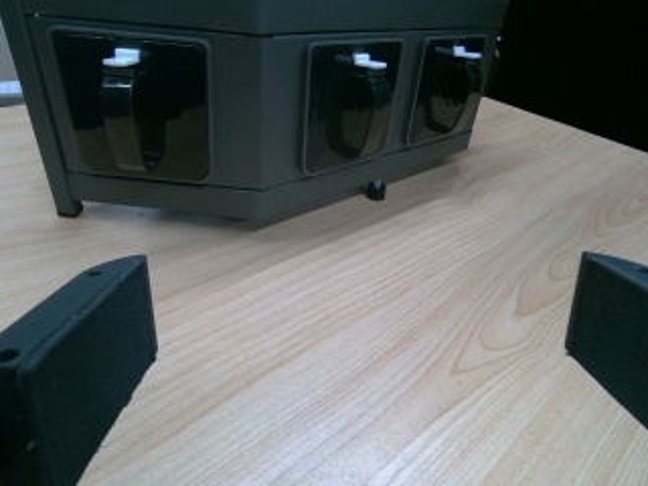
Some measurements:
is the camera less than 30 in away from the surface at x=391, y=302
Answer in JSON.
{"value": true}
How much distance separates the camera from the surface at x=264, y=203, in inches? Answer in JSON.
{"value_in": 12.5}
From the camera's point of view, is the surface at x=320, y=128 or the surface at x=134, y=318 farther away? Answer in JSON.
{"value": "surface at x=320, y=128"}
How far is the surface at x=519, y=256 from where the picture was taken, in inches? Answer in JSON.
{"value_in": 14.0}
